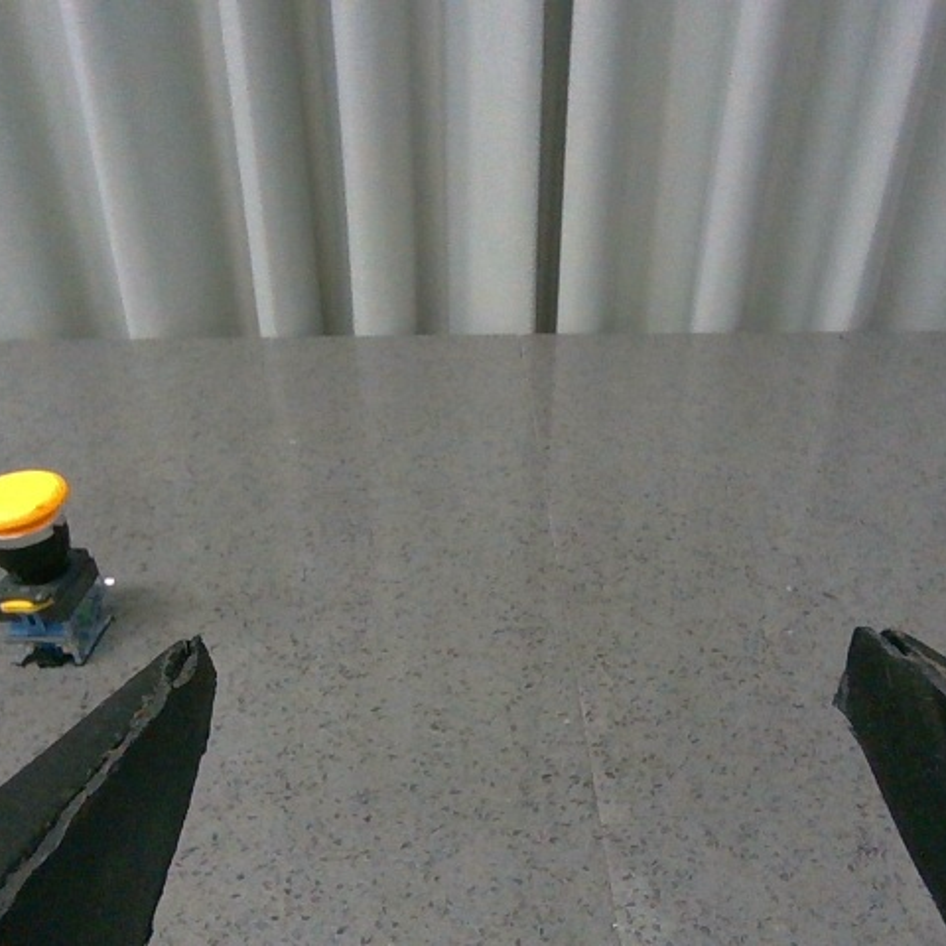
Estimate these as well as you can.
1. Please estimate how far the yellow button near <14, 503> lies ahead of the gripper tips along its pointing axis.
Around 18.3 cm to go.
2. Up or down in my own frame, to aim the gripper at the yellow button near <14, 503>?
Go down.
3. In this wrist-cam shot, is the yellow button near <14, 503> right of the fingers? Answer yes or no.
no
